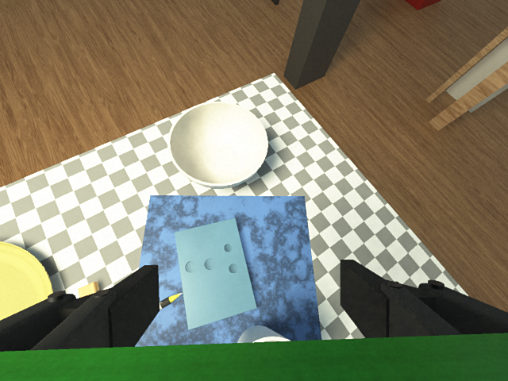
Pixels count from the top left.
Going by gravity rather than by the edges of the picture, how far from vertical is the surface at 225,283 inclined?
~90°
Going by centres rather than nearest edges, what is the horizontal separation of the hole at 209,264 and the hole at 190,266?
~1.0 inches
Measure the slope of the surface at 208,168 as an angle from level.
~6°
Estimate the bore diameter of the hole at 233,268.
~0.5 inches
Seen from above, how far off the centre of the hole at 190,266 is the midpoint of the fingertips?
~2.7 inches
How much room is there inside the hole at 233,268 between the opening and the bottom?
~0.2 inches
